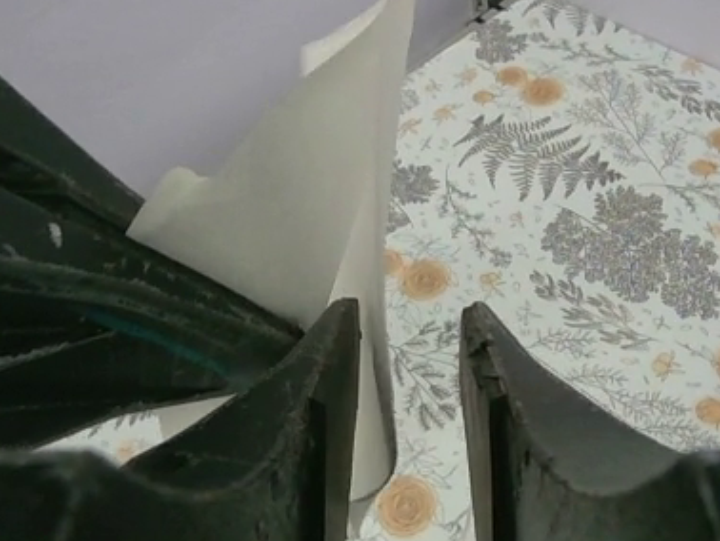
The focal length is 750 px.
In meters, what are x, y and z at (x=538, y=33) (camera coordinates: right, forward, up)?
(0.186, 0.755, 0.247)

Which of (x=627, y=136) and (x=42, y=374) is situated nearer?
(x=42, y=374)

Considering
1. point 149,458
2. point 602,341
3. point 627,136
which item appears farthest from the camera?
point 627,136

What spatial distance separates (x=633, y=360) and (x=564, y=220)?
0.454 feet

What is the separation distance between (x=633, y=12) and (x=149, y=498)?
773mm

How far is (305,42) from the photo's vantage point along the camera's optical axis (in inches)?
29.52

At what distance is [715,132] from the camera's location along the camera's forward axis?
2.012 ft

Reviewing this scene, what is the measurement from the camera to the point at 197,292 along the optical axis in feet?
0.359

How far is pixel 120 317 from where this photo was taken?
103 mm

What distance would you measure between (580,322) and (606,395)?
6.1 centimetres

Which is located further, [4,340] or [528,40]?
[528,40]

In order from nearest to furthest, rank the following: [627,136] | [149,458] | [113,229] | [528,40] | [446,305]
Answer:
[149,458] < [113,229] < [446,305] < [627,136] < [528,40]

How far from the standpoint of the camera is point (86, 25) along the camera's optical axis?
24.15 inches

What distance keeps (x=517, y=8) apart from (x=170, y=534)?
0.821m

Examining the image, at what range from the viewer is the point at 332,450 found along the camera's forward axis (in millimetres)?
107

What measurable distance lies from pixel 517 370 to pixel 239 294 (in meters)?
0.044

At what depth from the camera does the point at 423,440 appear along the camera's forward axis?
0.514 meters

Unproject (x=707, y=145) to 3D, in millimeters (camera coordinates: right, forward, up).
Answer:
(295, 607, 106)

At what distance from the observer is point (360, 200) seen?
4.64 inches

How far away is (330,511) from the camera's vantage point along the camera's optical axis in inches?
4.10

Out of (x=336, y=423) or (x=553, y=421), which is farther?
(x=336, y=423)

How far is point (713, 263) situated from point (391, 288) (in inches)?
9.72

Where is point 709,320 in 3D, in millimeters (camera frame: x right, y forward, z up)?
(247, 512, -36)
